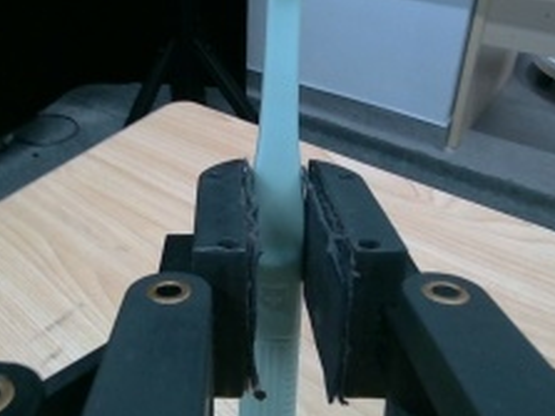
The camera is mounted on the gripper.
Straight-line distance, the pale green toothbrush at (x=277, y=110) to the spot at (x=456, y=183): 141 cm.
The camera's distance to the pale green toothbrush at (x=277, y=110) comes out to 10 cm.
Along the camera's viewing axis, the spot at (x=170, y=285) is 7 cm out.
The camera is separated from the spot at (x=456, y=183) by 144 cm.
